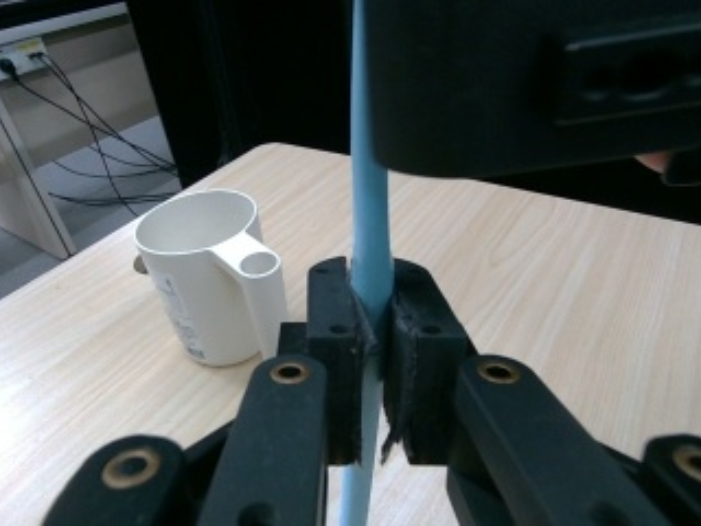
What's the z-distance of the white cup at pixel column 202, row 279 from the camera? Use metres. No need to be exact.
Close to 0.26m.
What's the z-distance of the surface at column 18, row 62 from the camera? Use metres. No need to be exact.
Close to 1.22m.
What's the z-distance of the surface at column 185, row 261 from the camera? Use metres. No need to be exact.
Close to 0.25m.
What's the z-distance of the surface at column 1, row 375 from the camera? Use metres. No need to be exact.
Close to 0.32m.
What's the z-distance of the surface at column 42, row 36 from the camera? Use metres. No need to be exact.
Close to 1.24m.
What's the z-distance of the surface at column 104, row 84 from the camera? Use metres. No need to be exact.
Close to 1.41m.
